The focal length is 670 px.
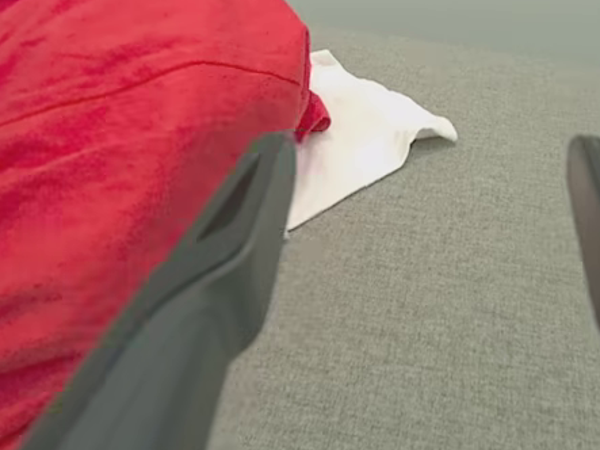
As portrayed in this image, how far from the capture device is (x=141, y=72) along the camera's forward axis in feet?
0.82

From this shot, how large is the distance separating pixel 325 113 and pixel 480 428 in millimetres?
171

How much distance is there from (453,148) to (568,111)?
0.280ft

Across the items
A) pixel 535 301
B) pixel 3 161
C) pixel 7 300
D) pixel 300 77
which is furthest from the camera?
pixel 300 77

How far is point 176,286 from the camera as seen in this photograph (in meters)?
0.08

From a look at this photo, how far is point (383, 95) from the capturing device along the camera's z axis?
1.189 ft

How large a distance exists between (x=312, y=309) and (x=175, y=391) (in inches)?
7.50

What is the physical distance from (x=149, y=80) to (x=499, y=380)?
6.48 inches

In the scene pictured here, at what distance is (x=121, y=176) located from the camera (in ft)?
0.74

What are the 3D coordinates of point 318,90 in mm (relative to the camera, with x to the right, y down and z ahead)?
(11, -78, 379)

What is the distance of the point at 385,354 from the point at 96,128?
12.8cm

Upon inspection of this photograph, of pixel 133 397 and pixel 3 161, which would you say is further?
pixel 3 161

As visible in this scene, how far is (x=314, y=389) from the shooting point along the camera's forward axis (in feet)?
0.78

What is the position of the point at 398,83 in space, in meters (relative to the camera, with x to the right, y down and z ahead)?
(0.060, -0.086, 0.396)

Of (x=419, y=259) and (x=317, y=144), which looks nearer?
(x=419, y=259)

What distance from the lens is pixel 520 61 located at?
424 mm

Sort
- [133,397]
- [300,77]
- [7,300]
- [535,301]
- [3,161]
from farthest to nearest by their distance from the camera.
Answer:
[300,77]
[535,301]
[3,161]
[7,300]
[133,397]

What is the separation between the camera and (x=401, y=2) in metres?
0.74

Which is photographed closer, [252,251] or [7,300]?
[252,251]

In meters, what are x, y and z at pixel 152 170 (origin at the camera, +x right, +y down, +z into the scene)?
(-0.047, -0.019, 0.226)

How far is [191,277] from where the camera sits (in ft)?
0.26

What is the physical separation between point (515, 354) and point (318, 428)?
0.243 ft

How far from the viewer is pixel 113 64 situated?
0.820 ft
